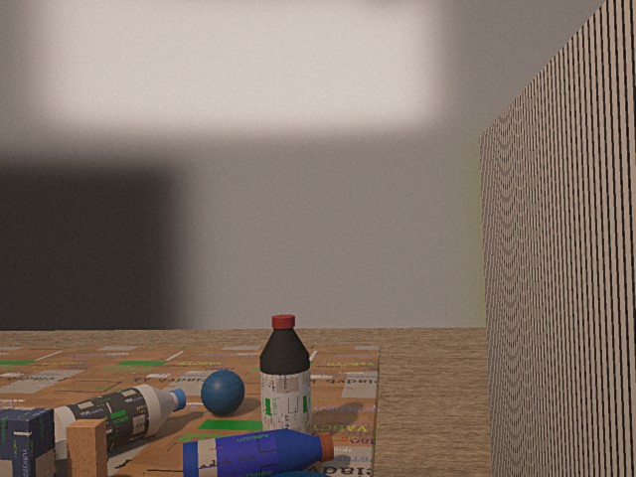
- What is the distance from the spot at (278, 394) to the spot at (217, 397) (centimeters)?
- 15.7 cm
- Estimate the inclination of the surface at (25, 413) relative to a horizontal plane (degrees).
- 0 degrees
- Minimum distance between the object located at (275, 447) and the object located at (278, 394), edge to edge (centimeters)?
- 2.3 cm
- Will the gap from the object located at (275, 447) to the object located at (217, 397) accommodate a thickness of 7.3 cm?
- Yep
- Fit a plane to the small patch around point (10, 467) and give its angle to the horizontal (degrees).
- 90 degrees
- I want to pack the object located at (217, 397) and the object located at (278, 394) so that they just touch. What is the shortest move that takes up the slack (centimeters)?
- 9.1 cm
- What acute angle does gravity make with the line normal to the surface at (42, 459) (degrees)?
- 90 degrees
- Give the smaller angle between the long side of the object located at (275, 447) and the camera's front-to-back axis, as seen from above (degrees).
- 75 degrees
